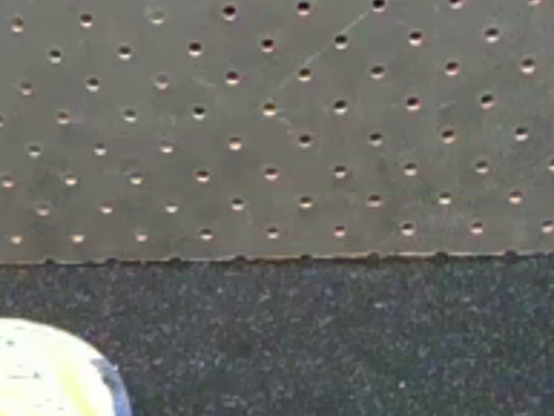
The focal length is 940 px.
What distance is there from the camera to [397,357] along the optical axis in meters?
0.334

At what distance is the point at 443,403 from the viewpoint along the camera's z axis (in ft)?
1.037

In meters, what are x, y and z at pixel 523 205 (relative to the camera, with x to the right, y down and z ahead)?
(0.089, -0.002, 0.368)

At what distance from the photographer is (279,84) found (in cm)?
34.2

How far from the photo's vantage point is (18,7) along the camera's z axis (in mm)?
326

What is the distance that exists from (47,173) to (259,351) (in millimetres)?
106

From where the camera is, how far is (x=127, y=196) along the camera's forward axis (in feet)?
1.194

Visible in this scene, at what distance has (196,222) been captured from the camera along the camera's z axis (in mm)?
370

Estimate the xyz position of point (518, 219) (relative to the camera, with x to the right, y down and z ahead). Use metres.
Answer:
(0.087, 0.004, 0.371)

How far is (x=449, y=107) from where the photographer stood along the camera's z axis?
348 mm

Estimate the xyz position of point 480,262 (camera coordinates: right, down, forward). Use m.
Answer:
(0.075, 0.020, 0.377)

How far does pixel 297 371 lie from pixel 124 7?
140 mm

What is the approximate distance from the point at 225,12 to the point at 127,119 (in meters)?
0.055

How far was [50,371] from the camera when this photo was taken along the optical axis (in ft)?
0.890

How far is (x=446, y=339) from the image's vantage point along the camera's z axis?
34.0 cm

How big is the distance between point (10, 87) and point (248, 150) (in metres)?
0.092

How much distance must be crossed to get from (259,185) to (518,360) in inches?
4.25
